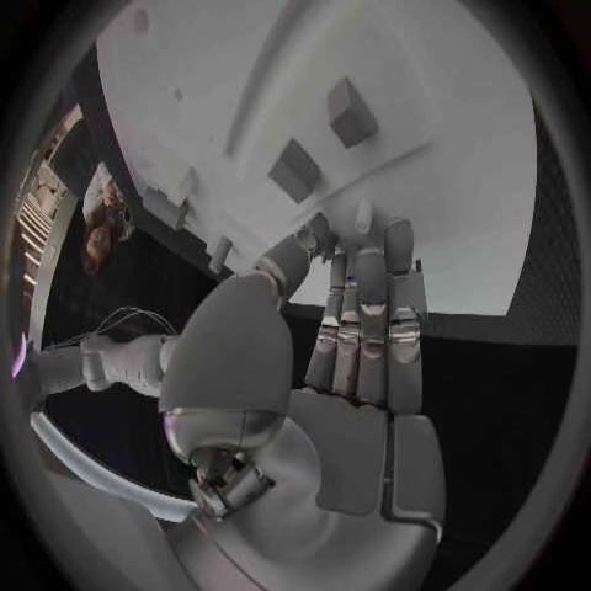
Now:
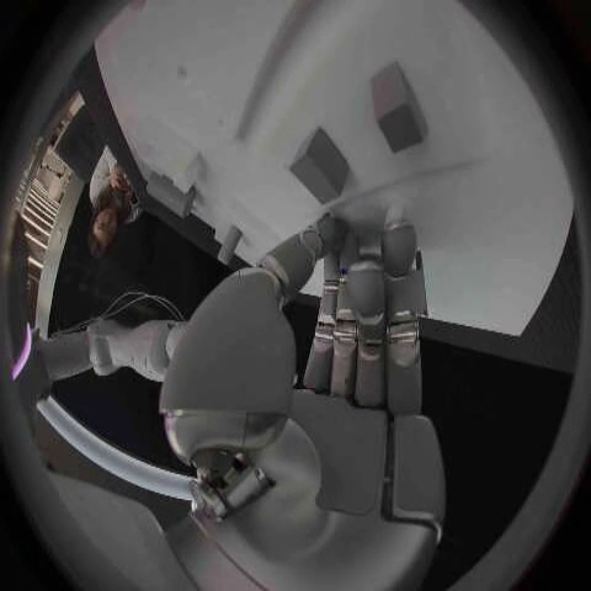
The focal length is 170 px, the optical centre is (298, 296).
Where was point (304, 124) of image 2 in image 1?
[280, 137]
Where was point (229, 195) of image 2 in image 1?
[219, 207]
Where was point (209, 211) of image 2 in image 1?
[201, 224]
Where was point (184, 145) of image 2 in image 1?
[177, 162]
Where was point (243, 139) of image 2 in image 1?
[230, 155]
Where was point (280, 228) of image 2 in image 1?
[267, 235]
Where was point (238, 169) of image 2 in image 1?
[226, 181]
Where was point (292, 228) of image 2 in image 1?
[278, 234]
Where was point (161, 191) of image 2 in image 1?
[156, 205]
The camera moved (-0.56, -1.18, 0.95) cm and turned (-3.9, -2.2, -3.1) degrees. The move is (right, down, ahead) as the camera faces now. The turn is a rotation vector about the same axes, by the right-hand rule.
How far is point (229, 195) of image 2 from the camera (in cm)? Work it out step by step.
In image 1: (219, 207)
Lens distortion: too large to triangulate
Depth ≈ 15.6 cm
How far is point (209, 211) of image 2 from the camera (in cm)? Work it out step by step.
In image 1: (201, 224)
Lens distortion: too large to triangulate
Depth ≈ 21.6 cm
